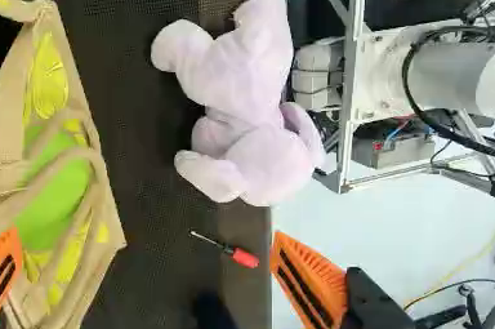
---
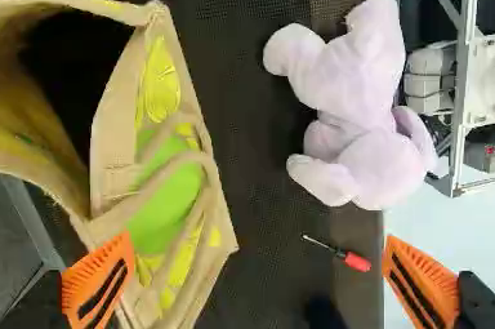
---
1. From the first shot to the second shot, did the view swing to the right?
no
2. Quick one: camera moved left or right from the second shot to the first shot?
right
